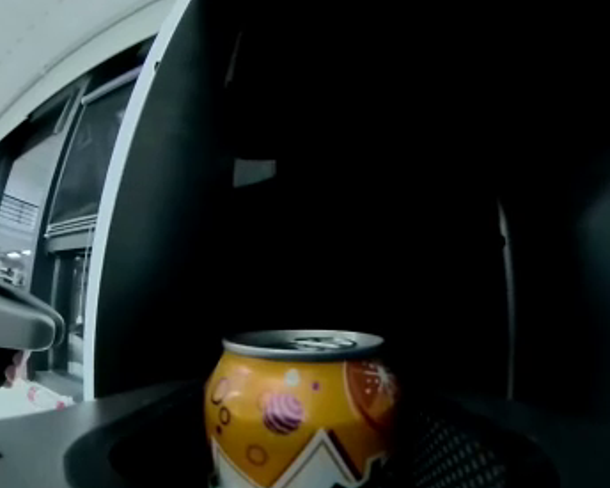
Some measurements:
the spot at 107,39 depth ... 47.4 inches
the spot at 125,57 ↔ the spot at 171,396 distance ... 71.2 inches
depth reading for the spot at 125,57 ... 45.3 inches
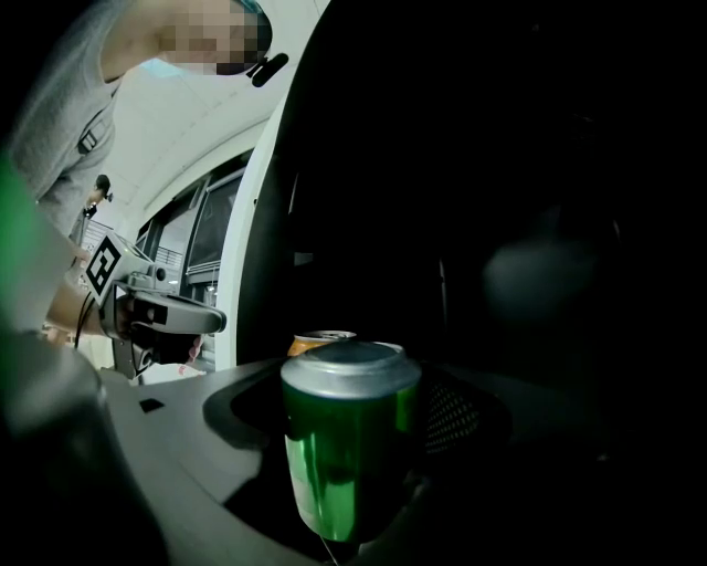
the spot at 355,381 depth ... 3.1 inches
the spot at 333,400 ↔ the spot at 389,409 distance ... 1.3 inches
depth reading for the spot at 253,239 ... 6.7 inches
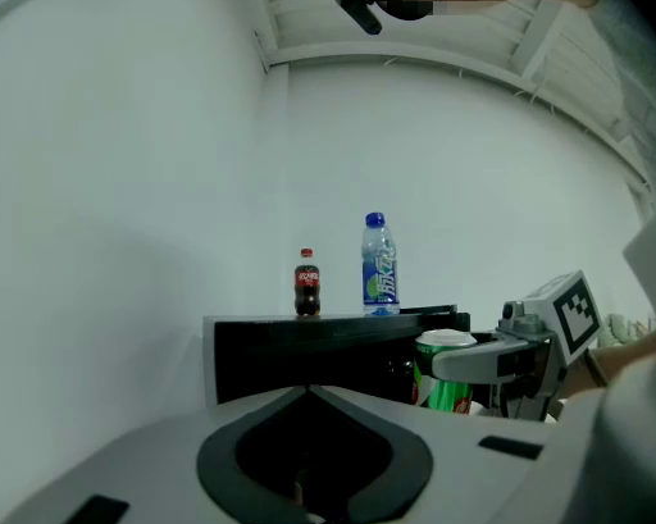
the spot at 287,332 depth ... 6.2 inches
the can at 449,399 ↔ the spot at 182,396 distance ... 21.1 inches
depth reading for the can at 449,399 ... 5.6 inches
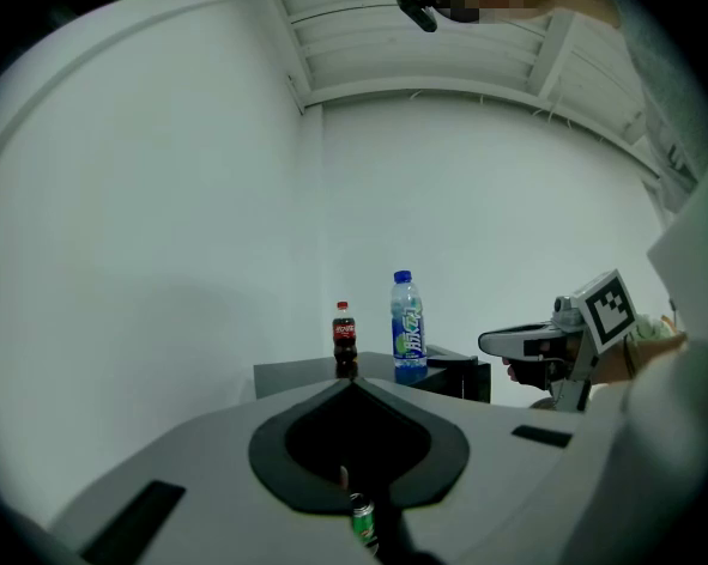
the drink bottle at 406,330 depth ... 14.0 inches
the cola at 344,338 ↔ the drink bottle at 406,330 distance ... 6.4 inches
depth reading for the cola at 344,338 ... 17.3 inches
